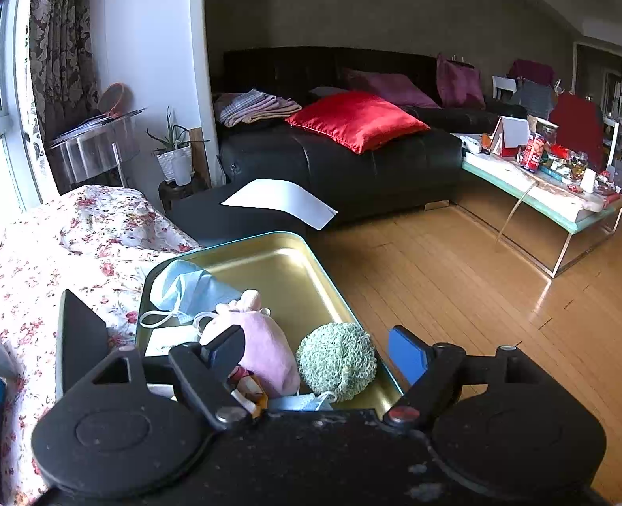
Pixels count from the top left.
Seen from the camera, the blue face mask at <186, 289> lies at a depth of 26.2 cm.
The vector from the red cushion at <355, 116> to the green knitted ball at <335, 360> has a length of 96.0 cm.
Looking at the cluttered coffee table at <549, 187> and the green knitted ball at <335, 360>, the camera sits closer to the green knitted ball.
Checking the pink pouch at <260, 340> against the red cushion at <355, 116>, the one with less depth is the pink pouch.
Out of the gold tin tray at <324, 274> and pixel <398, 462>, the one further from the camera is the gold tin tray at <324, 274>.
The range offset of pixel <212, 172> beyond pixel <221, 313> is 85.1 cm.
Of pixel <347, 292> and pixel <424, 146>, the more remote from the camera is pixel <424, 146>.
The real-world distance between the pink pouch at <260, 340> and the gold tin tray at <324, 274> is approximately 11.0 cm.
